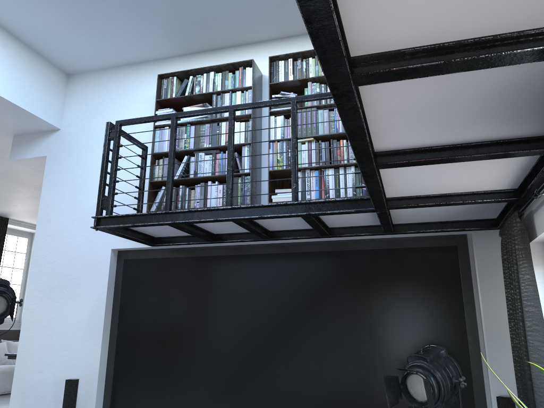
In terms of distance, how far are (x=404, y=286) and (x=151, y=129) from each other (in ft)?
9.80

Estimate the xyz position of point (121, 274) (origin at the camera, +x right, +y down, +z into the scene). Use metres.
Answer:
(-1.52, 0.91, 4.75)

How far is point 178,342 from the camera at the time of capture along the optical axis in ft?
14.4

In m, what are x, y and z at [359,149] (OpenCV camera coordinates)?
(0.38, -0.16, 2.07)

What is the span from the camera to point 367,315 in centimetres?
397

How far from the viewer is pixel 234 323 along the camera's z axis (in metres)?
4.29

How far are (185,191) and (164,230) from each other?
413 millimetres

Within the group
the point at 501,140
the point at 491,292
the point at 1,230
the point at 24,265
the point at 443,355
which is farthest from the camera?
the point at 24,265

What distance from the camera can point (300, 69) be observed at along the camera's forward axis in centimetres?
440

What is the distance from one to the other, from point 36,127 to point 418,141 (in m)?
4.61

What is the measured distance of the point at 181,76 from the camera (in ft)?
15.9

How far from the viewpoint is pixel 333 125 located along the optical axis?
4117 millimetres

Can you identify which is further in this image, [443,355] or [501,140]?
[443,355]

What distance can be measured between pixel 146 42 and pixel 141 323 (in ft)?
9.37

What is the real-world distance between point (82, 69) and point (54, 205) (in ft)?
5.29

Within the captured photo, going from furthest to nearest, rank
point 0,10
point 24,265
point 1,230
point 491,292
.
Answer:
1. point 24,265
2. point 1,230
3. point 0,10
4. point 491,292

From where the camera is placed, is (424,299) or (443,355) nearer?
(443,355)

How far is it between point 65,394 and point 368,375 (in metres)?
2.67

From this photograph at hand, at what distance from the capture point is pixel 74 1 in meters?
4.32

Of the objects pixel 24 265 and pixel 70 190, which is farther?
pixel 24 265

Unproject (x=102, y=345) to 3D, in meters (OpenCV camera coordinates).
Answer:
(-1.62, 1.53, 4.49)

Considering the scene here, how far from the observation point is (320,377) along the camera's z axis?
3941mm

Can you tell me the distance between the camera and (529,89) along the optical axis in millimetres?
1706
